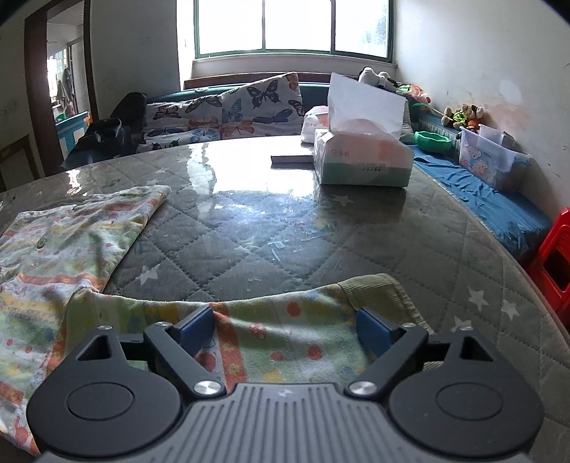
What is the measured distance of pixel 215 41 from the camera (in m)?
2.01

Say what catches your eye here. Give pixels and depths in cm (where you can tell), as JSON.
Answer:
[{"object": "red plastic stool", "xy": [552, 264]}, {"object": "pastel printed cotton garment", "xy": [271, 331], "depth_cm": 15.4}]

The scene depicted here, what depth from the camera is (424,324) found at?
0.16m

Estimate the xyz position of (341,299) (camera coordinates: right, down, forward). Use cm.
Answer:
(3.7, 3.5, 17.0)

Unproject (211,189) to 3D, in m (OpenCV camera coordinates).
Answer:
(-0.093, -0.073, 0.321)

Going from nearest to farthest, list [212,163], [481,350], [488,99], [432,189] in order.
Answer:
[481,350] → [432,189] → [212,163] → [488,99]

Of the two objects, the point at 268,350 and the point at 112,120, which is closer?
the point at 268,350

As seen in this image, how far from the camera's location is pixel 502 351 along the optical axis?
131 mm

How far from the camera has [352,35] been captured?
206.6cm

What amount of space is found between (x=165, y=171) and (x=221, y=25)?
2.63 meters

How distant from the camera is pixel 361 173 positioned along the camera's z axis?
309 mm

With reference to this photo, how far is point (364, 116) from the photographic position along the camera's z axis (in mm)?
318

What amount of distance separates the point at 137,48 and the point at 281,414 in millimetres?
2359

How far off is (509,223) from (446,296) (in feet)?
3.54

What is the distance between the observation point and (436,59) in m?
1.55

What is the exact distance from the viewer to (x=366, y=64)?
7.190ft

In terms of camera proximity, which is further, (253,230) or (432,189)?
(432,189)

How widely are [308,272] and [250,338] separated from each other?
2.89 inches
